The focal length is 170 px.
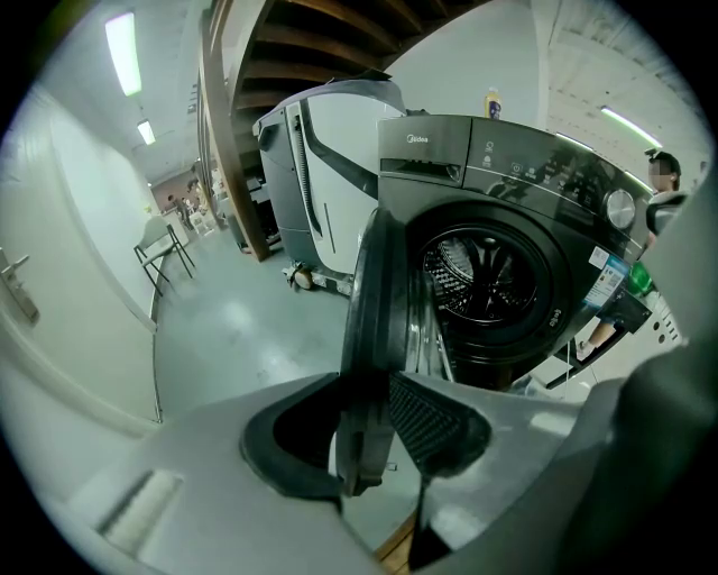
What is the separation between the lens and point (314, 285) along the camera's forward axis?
1.11 metres

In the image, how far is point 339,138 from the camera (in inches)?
18.17

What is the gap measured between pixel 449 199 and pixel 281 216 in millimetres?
798

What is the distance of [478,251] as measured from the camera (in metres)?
0.66

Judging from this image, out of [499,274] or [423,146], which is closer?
[423,146]

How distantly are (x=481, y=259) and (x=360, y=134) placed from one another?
2.329 feet

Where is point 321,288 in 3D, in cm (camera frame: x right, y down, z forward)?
(-26.3, -0.4, 109.8)

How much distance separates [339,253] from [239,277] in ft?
3.57

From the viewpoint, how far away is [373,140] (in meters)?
0.44

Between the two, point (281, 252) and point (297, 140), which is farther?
point (281, 252)

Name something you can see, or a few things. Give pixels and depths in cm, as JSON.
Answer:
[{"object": "drum", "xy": [482, 281], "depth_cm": 72.7}]

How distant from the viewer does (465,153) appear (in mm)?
217

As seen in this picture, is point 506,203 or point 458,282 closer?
point 506,203

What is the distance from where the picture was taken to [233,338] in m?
0.88

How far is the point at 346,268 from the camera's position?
2.650ft

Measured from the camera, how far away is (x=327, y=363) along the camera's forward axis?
0.76 m

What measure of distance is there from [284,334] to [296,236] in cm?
53.9

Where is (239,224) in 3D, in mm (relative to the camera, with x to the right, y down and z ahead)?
(-1009, -537, 1179)
